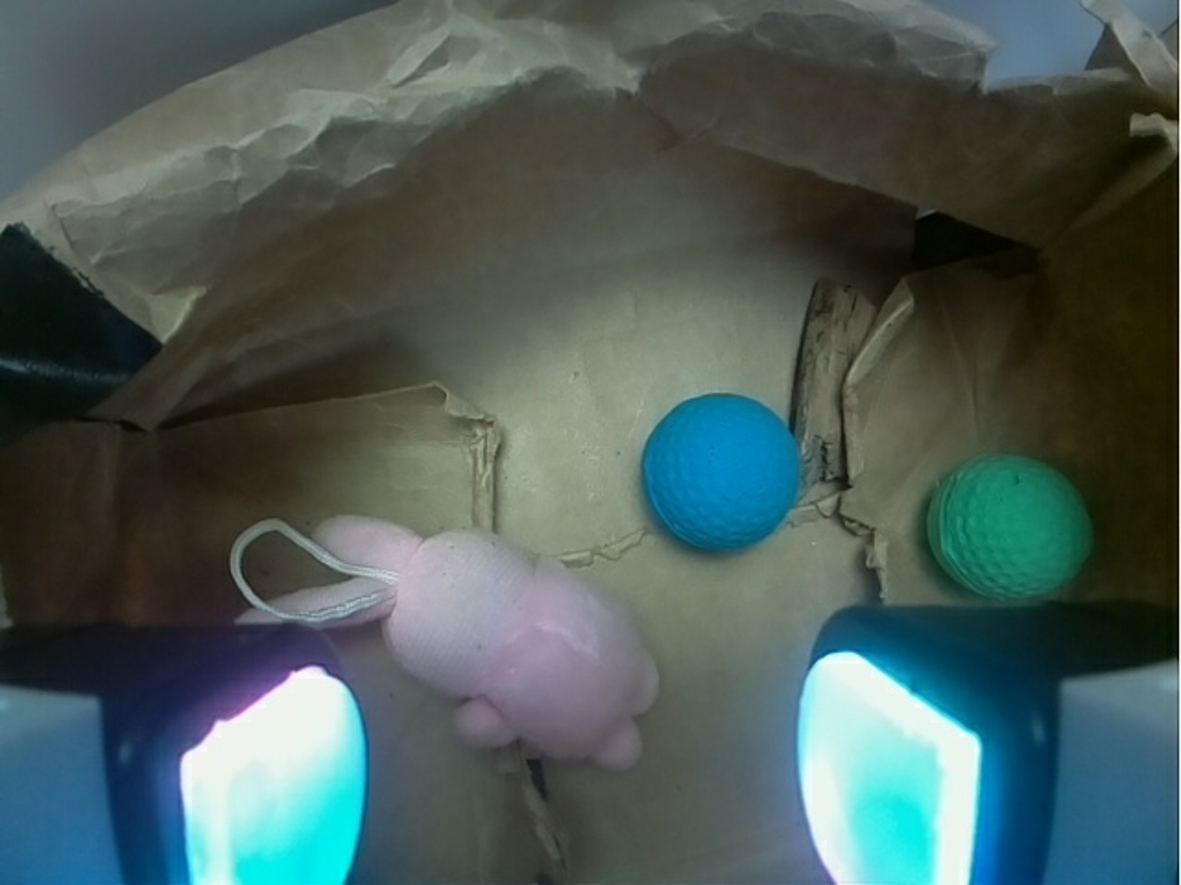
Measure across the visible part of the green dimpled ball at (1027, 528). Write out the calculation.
True size: about 4.1 cm
Opposite edges: (925, 528), (1091, 528)
Size in pixels = 1091 - 925 = 166 px
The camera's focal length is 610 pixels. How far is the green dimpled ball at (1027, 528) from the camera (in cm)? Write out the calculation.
Distance = focal length * true size / size in pixels = 610 * 4.1 / 166 = 15.1 cm
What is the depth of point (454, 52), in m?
0.083
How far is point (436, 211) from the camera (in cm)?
15.3
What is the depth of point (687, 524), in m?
0.154
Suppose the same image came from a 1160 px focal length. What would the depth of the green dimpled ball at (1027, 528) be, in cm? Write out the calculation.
Distance = focal length * true size / size in pixels = 1160 * 4.1 / 166 = 28.7 cm
